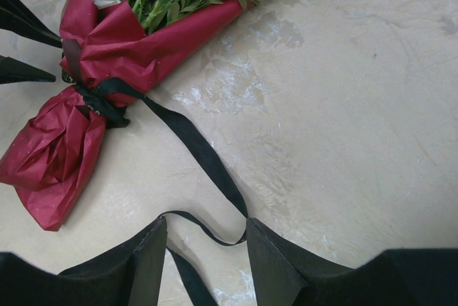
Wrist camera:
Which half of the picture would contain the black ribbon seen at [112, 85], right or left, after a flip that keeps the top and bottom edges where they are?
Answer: Right
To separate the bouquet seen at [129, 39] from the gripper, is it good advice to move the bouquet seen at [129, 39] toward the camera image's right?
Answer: No
